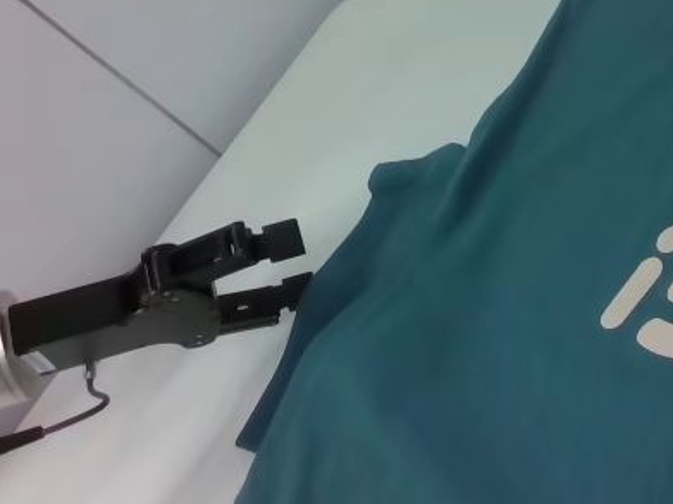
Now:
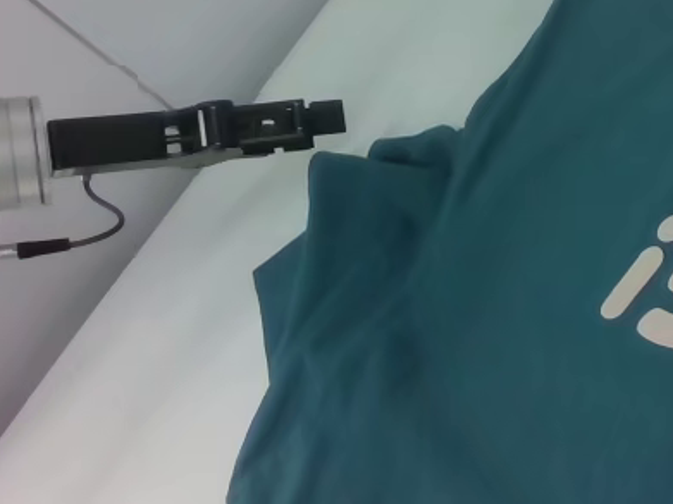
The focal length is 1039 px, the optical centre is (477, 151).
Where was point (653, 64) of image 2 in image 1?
[652, 76]
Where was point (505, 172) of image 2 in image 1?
[506, 183]
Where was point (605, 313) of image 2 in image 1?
[604, 323]
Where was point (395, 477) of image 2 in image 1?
[395, 486]
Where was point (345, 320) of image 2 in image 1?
[346, 330]
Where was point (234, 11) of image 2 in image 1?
[238, 22]
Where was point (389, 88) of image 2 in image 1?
[392, 99]
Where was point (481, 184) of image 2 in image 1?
[482, 195]
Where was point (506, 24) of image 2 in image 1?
[508, 36]
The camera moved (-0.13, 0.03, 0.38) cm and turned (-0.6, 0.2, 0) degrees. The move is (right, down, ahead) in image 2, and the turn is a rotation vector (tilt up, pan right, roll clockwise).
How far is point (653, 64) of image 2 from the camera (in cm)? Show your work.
Same point in image 1: (652, 76)
Lens distortion: small
With the camera's turn undone = (652, 76) rotated by (0.6, -0.2, 0) degrees = (648, 65)
Disparity in x = 648 − 653 = -5 px, too small to triangulate
Depth by eye ≈ 49.6 cm
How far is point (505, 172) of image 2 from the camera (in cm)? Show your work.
Same point in image 1: (506, 183)
Lens distortion: small
With the camera's turn undone = (506, 183) rotated by (0.6, -0.2, 0) degrees = (502, 172)
Disparity in x = 502 − 505 = -3 px, too small to triangulate
Depth by eye ≈ 52.5 cm
